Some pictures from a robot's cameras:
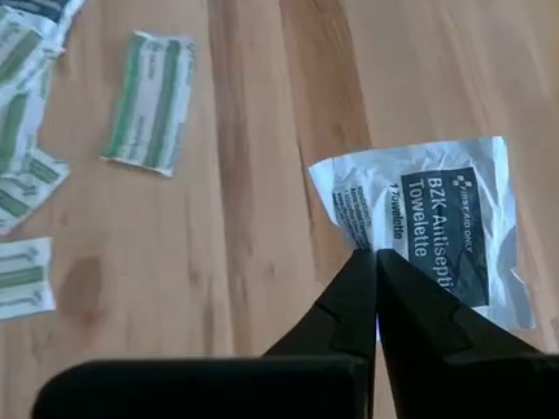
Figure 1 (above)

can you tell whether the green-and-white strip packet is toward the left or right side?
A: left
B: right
A: left
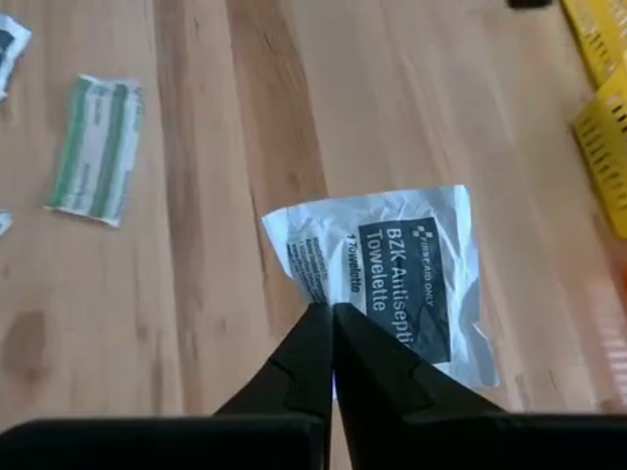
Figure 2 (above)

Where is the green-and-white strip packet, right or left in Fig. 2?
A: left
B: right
A: left
